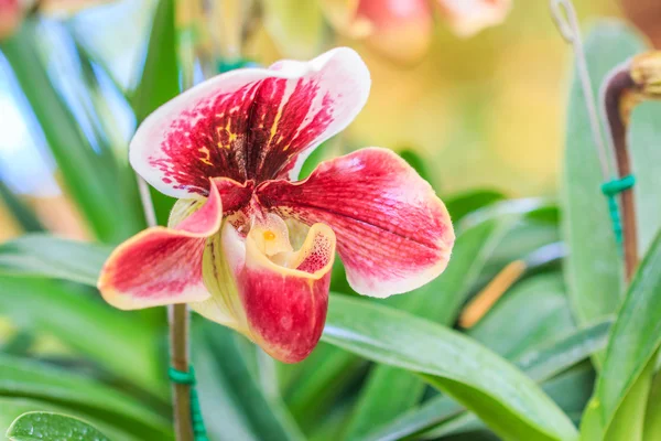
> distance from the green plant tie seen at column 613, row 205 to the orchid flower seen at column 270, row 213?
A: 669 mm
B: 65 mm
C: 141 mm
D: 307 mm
C
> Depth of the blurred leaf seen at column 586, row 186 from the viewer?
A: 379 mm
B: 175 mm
A
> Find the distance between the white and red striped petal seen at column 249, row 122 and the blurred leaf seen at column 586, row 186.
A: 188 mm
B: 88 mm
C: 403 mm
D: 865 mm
A
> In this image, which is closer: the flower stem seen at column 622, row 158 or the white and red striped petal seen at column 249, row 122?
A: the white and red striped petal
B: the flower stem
A
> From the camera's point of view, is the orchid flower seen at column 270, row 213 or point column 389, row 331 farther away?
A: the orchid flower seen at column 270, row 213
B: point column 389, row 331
B
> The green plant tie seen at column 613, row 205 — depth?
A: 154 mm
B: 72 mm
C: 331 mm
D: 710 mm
C
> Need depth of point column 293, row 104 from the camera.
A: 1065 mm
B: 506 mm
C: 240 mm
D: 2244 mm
C
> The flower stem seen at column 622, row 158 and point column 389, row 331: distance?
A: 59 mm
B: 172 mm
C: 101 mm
C
